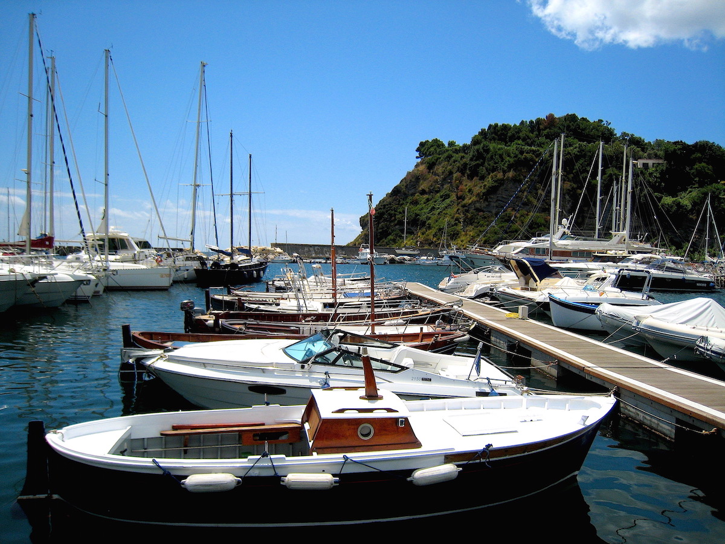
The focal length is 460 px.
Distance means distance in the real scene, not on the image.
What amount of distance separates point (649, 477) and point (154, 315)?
78.3 feet

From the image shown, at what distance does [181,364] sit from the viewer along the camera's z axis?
1072 cm

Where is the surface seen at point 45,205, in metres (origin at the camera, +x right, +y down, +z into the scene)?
(-24.84, -5.23, 36.44)

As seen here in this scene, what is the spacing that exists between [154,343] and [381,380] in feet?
22.7

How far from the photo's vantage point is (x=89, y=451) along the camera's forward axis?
236 inches

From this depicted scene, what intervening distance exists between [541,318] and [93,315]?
82.2 ft

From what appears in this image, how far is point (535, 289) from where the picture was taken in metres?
29.2

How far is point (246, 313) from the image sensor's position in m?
18.4

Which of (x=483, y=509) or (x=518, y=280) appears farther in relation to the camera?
(x=518, y=280)

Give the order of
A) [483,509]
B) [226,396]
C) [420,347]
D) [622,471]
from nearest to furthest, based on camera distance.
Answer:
1. [483,509]
2. [622,471]
3. [226,396]
4. [420,347]

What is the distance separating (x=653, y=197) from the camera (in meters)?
76.4

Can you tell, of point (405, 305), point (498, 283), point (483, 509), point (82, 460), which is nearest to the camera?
point (82, 460)

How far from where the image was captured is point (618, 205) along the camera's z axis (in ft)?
254

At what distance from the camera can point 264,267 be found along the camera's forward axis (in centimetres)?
5003

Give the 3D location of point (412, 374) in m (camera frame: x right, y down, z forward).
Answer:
(1.07, 2.21, 10.02)

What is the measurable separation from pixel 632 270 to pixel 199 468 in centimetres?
4352

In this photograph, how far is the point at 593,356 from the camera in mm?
13734

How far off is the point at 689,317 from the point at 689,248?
70.5 metres

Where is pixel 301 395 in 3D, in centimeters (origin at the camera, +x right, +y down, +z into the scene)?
(-128, 260, 983)

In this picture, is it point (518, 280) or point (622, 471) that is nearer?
point (622, 471)

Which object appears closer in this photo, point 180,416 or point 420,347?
point 180,416

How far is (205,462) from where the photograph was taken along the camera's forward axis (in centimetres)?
568

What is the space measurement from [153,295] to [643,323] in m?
31.9
